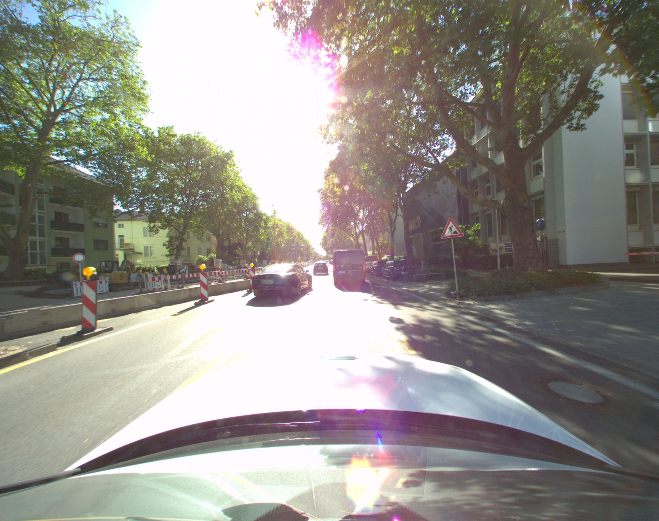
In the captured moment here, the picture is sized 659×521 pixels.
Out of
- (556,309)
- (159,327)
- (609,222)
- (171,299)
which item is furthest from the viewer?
(609,222)

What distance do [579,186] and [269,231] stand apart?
52.9m

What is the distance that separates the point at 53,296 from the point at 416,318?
21872 mm

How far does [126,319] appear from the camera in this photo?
7.05 meters

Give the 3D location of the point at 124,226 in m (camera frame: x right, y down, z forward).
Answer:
(-37.51, -5.80, 44.17)

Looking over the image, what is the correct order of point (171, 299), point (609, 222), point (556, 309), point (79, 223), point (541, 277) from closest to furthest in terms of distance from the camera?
point (556, 309), point (541, 277), point (171, 299), point (609, 222), point (79, 223)

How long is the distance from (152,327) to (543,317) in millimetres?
9455

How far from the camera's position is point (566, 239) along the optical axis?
16.7 metres

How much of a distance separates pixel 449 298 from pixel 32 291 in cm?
2223

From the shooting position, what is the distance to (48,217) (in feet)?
83.0

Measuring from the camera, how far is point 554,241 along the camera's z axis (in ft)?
56.7

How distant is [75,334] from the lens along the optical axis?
5282mm

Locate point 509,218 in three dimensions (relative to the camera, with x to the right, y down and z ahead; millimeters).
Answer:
(6871, -1570, 9677)

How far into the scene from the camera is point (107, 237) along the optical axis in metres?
32.1

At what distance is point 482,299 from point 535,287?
1.83 meters

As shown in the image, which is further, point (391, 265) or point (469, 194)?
point (391, 265)

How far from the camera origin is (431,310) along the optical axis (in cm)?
729

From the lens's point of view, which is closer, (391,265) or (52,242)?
(391,265)

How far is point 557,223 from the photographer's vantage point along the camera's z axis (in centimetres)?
1726

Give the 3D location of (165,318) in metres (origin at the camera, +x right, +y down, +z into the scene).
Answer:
(-4.77, 1.66, 6.99)

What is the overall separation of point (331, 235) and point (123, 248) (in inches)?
1449

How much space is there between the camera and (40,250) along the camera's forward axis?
81.2ft

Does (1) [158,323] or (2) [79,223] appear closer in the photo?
(1) [158,323]
